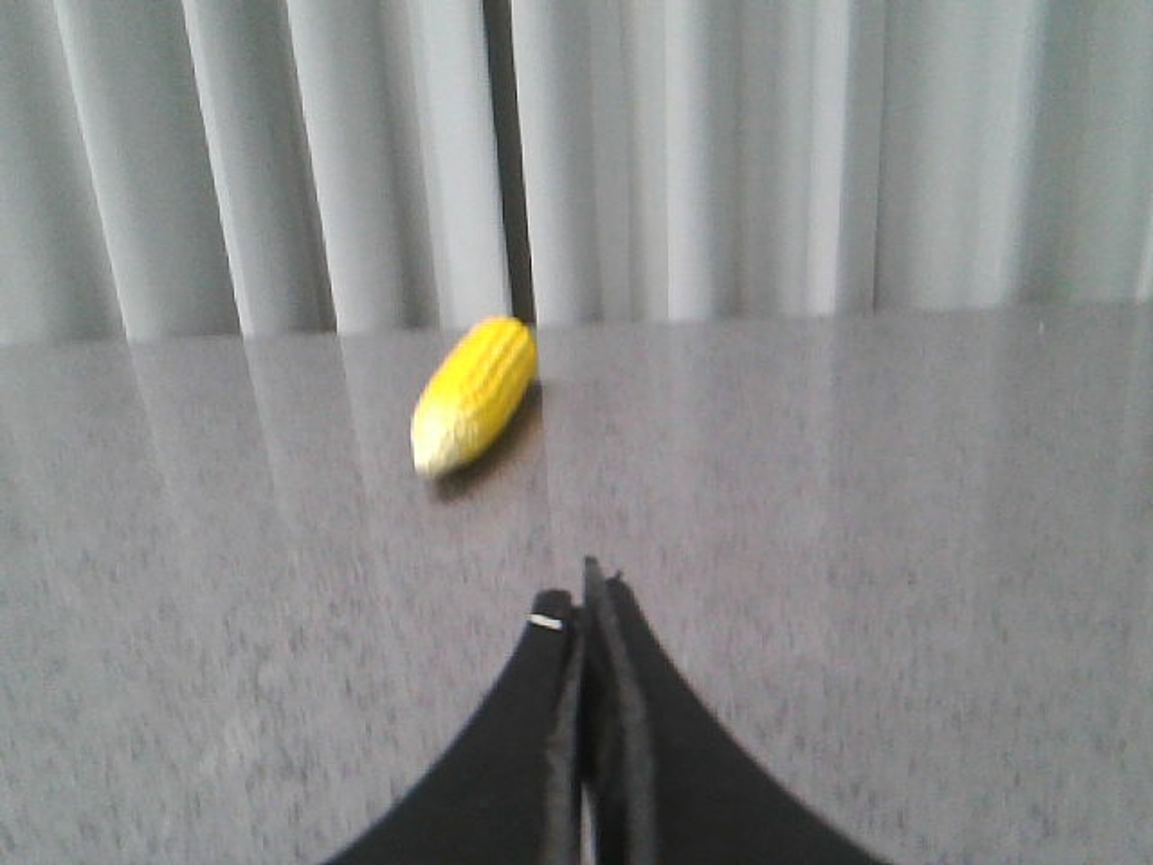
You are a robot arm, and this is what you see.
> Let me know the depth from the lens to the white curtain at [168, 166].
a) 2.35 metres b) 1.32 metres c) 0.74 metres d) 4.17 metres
c)
